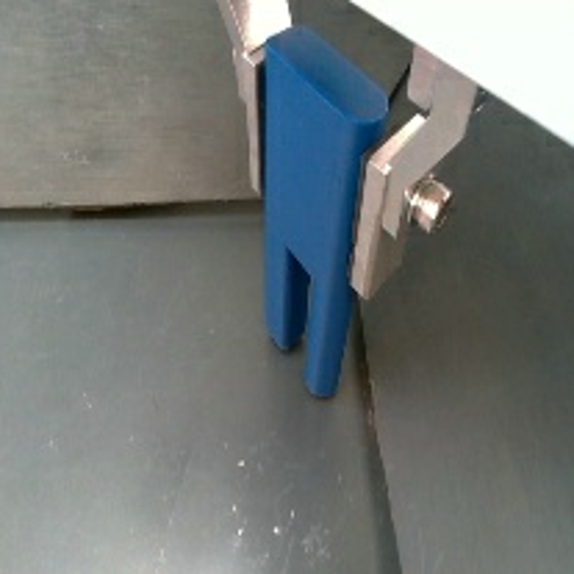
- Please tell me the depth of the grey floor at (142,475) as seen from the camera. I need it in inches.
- About 6.6in.
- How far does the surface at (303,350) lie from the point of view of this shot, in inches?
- 7.8in, roughly.
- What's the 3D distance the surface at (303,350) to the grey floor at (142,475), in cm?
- 7.8cm or so.
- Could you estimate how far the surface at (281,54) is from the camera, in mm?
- Around 121mm.
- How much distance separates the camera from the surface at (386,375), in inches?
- The surface at (386,375) sits about 6.8in away.
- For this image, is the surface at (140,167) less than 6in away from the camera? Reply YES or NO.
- NO
